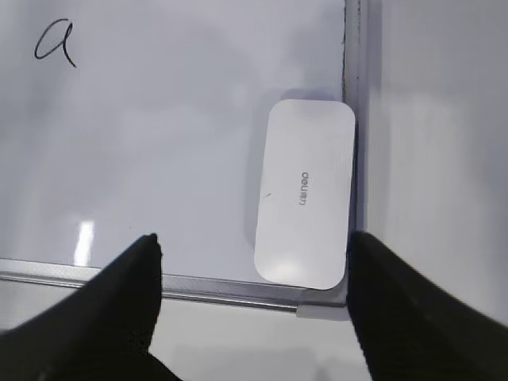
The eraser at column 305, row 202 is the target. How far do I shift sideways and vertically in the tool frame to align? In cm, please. 4.0 centimeters to the right, then 5.6 centimeters down
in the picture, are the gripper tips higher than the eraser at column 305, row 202 no
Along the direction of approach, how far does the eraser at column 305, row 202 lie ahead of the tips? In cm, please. 13.9 centimeters
